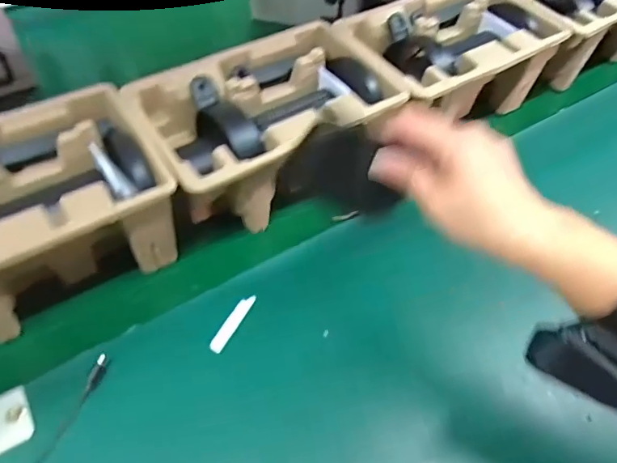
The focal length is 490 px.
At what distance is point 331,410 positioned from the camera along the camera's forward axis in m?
0.442

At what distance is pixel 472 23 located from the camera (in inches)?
22.24

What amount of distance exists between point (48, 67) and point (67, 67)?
3.9cm

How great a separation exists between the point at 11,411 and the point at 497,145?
1.261 ft

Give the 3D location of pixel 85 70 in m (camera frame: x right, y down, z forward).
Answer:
(-0.496, -0.356, 1.092)

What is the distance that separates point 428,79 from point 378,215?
0.464 feet

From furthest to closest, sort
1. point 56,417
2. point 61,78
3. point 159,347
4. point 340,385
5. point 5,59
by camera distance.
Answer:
1. point 61,78
2. point 5,59
3. point 340,385
4. point 159,347
5. point 56,417

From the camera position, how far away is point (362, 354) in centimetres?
46.3

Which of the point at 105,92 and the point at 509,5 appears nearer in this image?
the point at 105,92

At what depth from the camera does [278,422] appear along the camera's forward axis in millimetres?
426

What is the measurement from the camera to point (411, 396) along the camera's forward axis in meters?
0.449

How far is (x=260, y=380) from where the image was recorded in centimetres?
43.2

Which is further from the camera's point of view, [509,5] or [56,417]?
[509,5]

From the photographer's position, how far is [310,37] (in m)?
0.508

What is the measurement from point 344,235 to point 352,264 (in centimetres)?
2.9

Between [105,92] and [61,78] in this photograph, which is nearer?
[105,92]

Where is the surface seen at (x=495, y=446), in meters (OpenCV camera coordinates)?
(0.159, 0.183, 0.419)

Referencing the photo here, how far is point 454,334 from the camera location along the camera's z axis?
45.8 centimetres

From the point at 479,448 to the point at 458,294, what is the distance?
0.439ft

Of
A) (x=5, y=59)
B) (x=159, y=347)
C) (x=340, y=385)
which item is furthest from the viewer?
(x=5, y=59)

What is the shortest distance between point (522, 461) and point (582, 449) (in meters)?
0.047

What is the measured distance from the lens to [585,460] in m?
0.389

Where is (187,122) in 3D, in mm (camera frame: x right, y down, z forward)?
(-115, -103, 468)
